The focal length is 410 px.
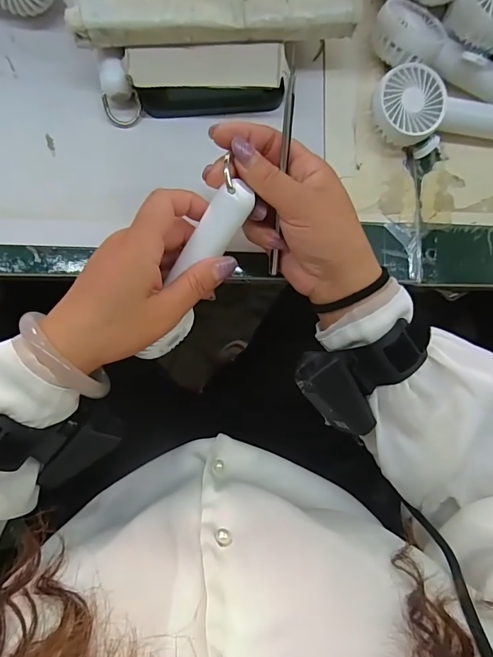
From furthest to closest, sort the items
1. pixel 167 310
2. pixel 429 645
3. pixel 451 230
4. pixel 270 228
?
1. pixel 451 230
2. pixel 270 228
3. pixel 167 310
4. pixel 429 645

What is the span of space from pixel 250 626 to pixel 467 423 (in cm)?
18.1

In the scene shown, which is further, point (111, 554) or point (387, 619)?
point (111, 554)

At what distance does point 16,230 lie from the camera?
12.48 inches

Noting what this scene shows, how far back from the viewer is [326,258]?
25.8cm

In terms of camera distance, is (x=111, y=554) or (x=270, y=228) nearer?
(x=111, y=554)

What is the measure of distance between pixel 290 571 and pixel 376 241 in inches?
10.15

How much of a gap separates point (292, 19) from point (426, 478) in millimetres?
347

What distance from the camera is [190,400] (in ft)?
1.80

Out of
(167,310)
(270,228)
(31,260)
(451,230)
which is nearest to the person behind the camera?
(167,310)

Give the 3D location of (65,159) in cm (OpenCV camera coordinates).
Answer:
(-14.5, -13.6, 32.4)

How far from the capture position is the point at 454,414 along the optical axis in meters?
0.27

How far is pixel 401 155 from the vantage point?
0.35 metres

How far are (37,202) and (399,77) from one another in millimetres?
301

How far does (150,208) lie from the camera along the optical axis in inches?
9.85

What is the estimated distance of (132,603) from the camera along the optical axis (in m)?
0.19

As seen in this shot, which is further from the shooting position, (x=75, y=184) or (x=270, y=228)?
(x=75, y=184)

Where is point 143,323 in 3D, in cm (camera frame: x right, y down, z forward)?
(-6.3, -0.3, 24.7)

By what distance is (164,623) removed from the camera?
0.18 metres

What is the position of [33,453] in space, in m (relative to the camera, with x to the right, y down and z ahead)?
(-0.139, 0.081, 0.264)

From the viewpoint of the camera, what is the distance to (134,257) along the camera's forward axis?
0.787 ft

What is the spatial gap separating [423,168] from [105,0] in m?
0.28

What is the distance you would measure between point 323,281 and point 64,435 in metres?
0.20
